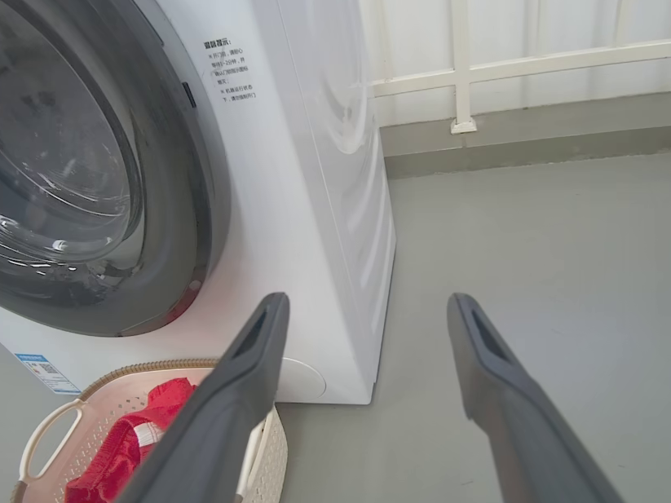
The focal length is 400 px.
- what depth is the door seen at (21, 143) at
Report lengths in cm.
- about 43.8 cm
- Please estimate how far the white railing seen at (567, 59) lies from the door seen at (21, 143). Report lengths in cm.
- about 111.2 cm
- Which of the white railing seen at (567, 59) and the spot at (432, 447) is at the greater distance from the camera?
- the white railing seen at (567, 59)
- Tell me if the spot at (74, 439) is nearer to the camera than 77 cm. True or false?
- true
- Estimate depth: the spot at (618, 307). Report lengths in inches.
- about 23.6 in
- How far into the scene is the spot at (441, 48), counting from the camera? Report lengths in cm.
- about 100.8 cm
